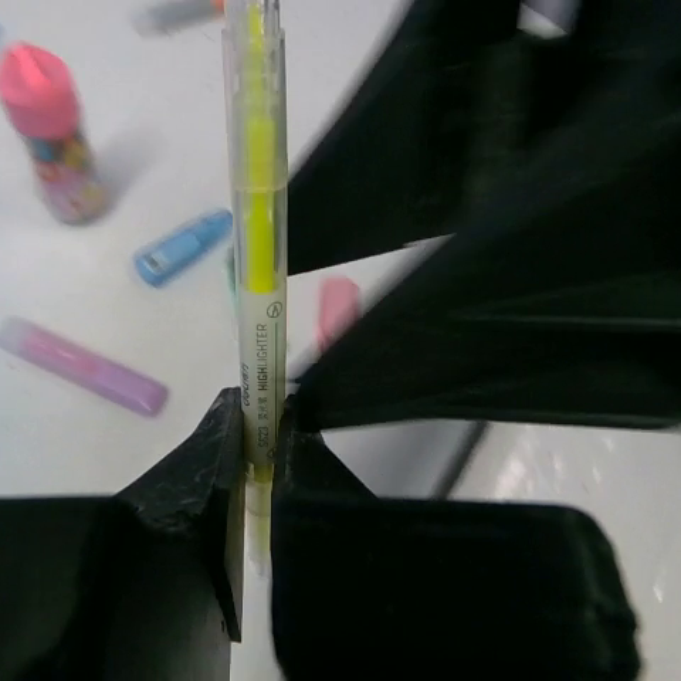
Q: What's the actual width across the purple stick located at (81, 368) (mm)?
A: about 24 millimeters
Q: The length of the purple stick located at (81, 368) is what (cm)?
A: about 12.2 centimeters
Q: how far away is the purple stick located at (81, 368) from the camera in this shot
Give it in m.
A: about 0.362 meters
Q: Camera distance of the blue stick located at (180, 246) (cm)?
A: about 40.4 centimeters
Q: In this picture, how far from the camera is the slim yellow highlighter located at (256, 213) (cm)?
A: about 9.4 centimeters
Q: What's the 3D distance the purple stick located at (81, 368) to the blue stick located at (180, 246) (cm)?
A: about 11.2 centimeters
